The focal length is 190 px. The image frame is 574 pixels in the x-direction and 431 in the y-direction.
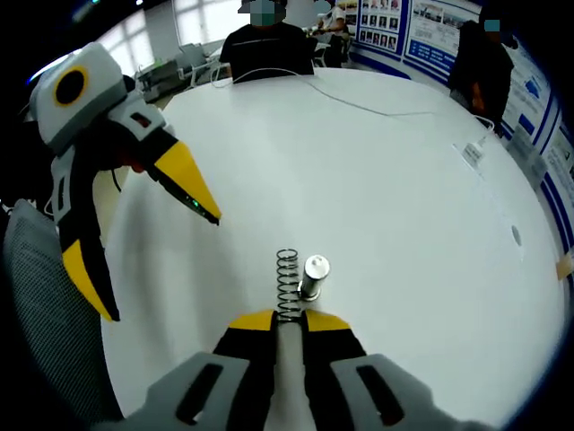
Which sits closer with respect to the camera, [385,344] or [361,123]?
[385,344]

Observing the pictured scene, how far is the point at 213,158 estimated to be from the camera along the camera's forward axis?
0.690 ft

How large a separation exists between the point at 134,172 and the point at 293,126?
0.26m

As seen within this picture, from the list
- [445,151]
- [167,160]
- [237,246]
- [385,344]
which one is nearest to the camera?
[167,160]

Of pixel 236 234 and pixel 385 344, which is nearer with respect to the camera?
pixel 385 344

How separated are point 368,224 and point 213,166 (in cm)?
17.8

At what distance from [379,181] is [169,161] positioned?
0.19m

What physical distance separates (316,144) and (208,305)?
20.6 cm

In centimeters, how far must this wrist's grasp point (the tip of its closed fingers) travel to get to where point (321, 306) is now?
1.8

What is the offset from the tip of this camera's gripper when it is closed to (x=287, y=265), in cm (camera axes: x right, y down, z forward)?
(-0.6, -2.9, 1.4)

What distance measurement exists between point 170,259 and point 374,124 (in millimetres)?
323

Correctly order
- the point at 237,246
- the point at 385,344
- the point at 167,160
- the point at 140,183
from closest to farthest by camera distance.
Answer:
the point at 167,160, the point at 385,344, the point at 237,246, the point at 140,183

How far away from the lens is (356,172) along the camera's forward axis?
0.19 metres

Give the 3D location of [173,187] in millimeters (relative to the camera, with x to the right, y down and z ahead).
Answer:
(-58, -17, 80)

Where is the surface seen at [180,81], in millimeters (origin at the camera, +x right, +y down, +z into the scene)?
(-2147, -2757, 2458)

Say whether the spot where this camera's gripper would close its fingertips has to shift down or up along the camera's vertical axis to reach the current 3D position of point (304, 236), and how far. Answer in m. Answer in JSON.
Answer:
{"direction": "up", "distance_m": 0.050}

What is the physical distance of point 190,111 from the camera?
1.010ft

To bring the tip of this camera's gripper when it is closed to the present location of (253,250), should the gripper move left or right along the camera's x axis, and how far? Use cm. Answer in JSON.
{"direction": "left", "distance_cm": 3.3}

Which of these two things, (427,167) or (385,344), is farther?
(427,167)

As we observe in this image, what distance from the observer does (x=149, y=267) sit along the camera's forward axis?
13.7 centimetres

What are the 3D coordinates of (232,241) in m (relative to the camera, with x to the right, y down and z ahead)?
(-0.048, 0.016, 0.151)

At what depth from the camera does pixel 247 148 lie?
0.709ft

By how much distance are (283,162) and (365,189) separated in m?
0.09

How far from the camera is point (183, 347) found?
0.338 feet

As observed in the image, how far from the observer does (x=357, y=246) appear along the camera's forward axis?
0.15m

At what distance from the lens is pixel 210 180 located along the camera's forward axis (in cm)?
18.9

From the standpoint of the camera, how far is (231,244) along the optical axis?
149mm
